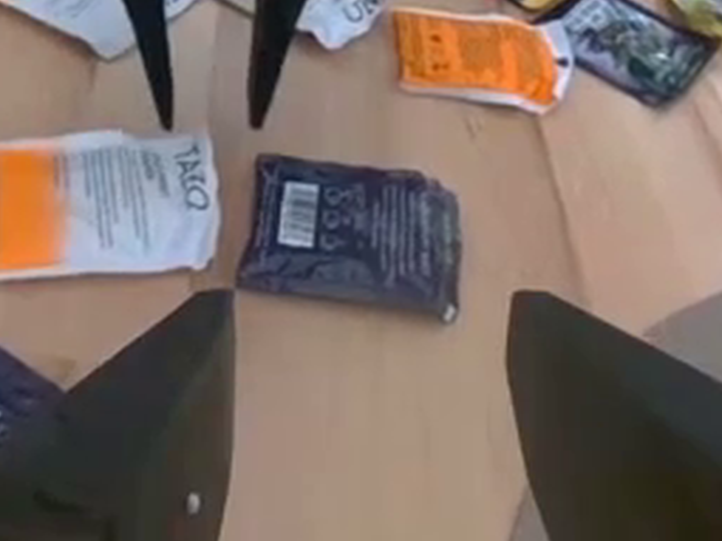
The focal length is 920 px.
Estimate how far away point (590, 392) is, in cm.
8.5
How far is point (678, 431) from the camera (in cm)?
7.1
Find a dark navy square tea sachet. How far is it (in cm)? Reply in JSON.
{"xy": [355, 225], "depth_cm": 32.3}
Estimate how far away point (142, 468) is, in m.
0.064
